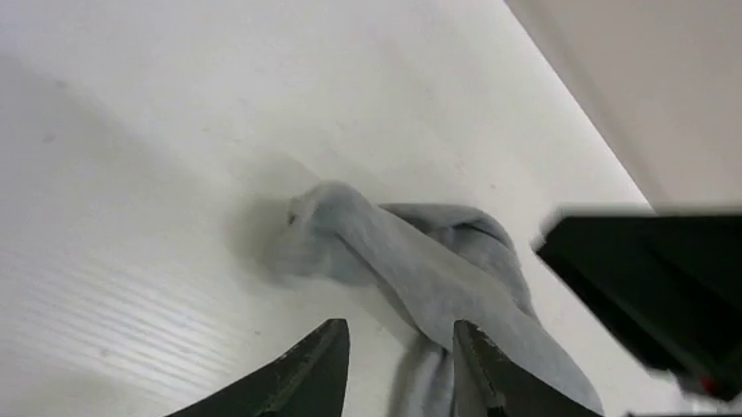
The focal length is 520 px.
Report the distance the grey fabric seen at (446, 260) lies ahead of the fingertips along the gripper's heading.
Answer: roughly 13.0 cm
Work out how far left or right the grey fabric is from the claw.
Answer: 2.5 cm to the right
